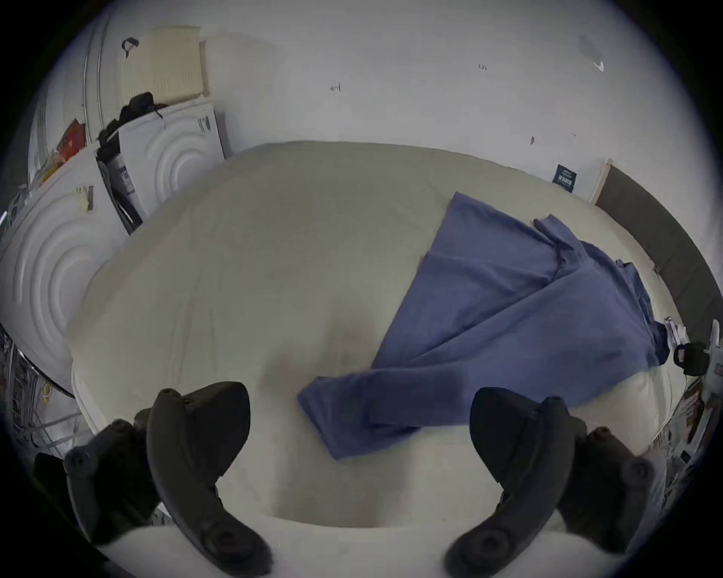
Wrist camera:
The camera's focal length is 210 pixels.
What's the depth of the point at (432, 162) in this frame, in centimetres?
About 60.0 cm.
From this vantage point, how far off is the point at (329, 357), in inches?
About 7.1 in.
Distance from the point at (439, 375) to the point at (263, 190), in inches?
About 19.0 in.
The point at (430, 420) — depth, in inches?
About 5.3 in.
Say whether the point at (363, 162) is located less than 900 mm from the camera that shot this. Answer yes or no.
Yes.
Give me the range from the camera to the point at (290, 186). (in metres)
About 0.424 m.
